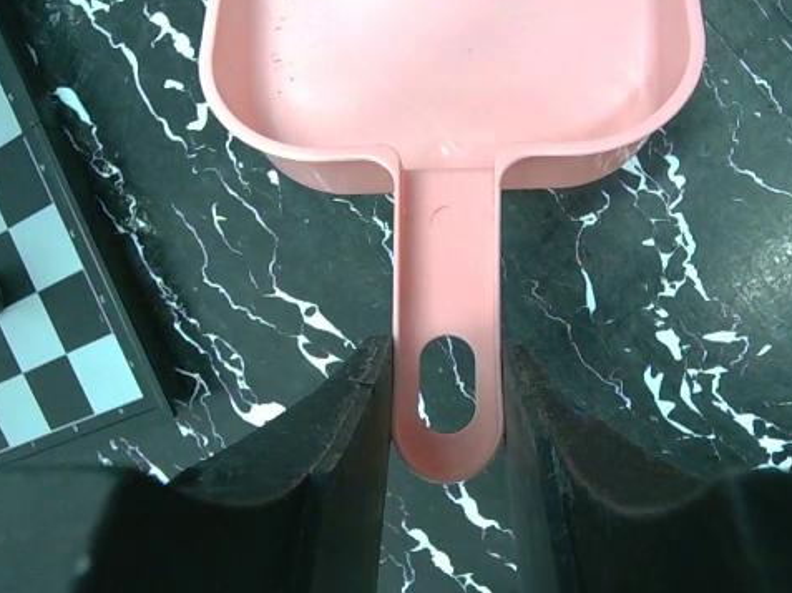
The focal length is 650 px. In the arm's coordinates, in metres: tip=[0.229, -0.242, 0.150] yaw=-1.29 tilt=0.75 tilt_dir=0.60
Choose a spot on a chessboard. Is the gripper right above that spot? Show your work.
Chessboard: pixel (34, 374)
Where the gripper would land: (540, 272)
Offset right in the image ~ -0.270 m
Offset up in the image ~ -0.068 m
Image right, in the arm's axes = (cos(yaw), sin(yaw)) = (cos(-1.29), sin(-1.29)) = (0.277, -0.961)
Image up, in the arm's axes = (-sin(yaw), cos(yaw)) = (0.961, 0.277)
Move = offset right * image right + offset up * image up = -0.270 * (0.277, -0.961) + (-0.068) * (0.961, 0.277) = (-0.140, 0.241) m
Target = tip + move = (0.229, -0.242) + (-0.140, 0.241) = (0.089, -0.001) m
Length of the move = sqrt((-0.140)**2 + 0.241**2) = 0.279 m
Lined up (within 0.02 m)? 0.279 >= 0.02, so no
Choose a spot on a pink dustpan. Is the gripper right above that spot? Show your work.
Pink dustpan: pixel (437, 40)
Where the gripper would land: (540, 272)
Offset right in the image ~ -0.013 m
Offset up in the image ~ 0.077 m
Image right, in the arm's axes = (cos(yaw), sin(yaw)) = (cos(-1.29), sin(-1.29)) = (0.277, -0.961)
Image up, in the arm's axes = (-sin(yaw), cos(yaw)) = (0.961, 0.277)
Move = offset right * image right + offset up * image up = -0.013 * (0.277, -0.961) + 0.077 * (0.961, 0.277) = (0.070, 0.034) m
Target = tip + move = (0.229, -0.242) + (0.070, 0.034) = (0.299, -0.208) m
Length of the move = sqrt(0.070**2 + 0.034**2) = 0.078 m
Lined up (within 0.02 m)? 0.078 >= 0.02, so no
